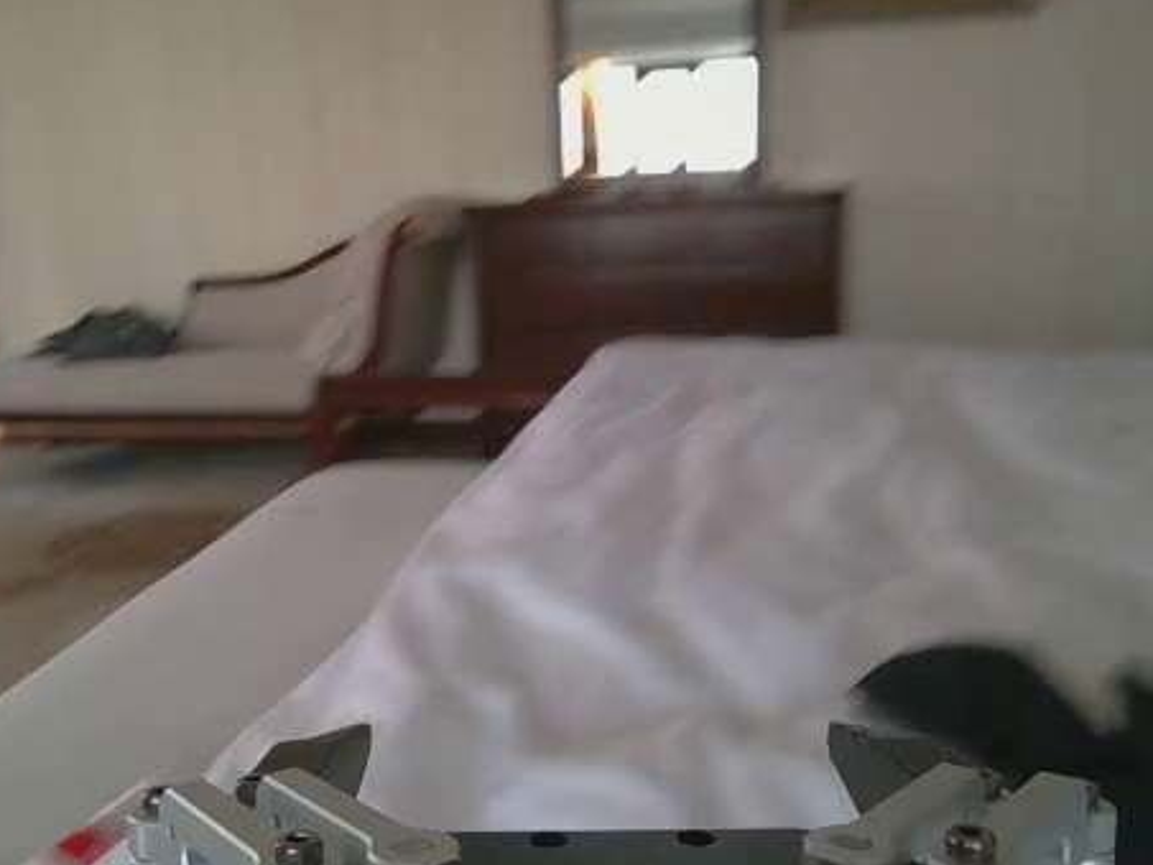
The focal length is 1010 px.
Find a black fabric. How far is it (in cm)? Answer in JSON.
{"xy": [110, 332], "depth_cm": 360.8}
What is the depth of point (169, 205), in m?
3.745
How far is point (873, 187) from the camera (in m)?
3.351
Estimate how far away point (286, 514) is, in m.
1.476
